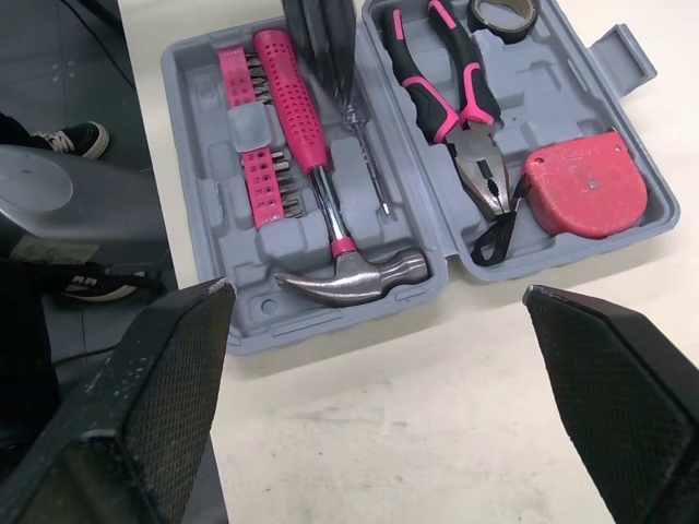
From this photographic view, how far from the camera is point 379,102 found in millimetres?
243

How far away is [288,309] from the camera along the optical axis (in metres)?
0.219

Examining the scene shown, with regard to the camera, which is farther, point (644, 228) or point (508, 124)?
point (508, 124)

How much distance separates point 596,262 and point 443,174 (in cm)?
9.5

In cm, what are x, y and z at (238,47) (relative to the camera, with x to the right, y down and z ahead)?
(-6.8, -13.7, 26.6)

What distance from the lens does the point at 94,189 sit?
1.164ft

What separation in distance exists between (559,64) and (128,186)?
1.167ft

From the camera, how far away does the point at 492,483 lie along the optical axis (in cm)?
19.8

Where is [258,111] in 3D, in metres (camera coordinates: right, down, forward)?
(-0.050, -0.088, 0.244)

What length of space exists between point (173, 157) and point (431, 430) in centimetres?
21.3

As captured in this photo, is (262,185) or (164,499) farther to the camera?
(262,185)

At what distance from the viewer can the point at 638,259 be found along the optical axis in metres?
0.229

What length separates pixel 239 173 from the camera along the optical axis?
243mm

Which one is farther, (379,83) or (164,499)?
(379,83)

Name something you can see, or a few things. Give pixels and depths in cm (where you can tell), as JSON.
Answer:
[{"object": "hammer", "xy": [327, 207], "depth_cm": 22.7}, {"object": "pink tape measure", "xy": [583, 186], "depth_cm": 22.2}, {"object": "thin metal rod", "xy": [370, 163], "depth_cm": 23.4}, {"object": "pink bit holder", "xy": [262, 188], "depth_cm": 23.0}, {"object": "pink-handled pliers", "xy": [445, 96], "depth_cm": 25.4}, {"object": "tape roll", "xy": [504, 12]}]

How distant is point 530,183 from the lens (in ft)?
0.749

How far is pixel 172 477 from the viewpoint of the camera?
0.067m

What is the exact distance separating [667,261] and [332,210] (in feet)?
0.608
